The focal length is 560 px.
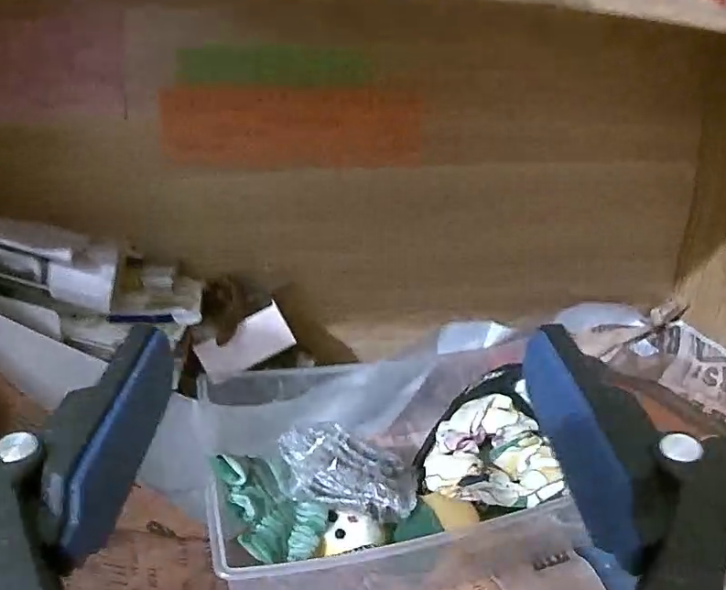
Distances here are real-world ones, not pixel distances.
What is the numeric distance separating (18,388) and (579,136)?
48.2 centimetres

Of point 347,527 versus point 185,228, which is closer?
point 347,527

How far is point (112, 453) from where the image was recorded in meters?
0.083

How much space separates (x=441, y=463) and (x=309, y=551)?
0.296 ft

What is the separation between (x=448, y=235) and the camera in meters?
0.486

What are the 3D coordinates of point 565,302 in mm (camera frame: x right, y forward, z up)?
(206, 550, -13)

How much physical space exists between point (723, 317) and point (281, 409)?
437 millimetres

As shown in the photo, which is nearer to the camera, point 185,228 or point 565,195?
point 185,228

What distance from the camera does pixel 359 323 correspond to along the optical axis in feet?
1.664

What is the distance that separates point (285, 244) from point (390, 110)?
0.138 m

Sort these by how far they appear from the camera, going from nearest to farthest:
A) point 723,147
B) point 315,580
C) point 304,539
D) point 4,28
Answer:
point 315,580
point 304,539
point 4,28
point 723,147

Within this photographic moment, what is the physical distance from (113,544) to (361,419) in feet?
0.696

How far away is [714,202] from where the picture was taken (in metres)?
0.490

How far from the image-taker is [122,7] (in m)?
0.342

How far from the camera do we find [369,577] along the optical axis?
268mm

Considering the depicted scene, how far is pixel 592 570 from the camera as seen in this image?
12.41 inches

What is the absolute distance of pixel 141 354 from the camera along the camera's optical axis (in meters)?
0.104

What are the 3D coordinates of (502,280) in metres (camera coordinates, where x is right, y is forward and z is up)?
(0.131, 0.520, 0.011)

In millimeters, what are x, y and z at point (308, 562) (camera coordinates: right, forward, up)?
(-24, 248, -130)

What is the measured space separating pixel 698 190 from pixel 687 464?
552 millimetres

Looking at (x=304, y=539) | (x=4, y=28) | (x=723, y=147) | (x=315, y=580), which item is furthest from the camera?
(x=723, y=147)

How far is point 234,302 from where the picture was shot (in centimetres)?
40.5

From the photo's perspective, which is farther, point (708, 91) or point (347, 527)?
point (708, 91)
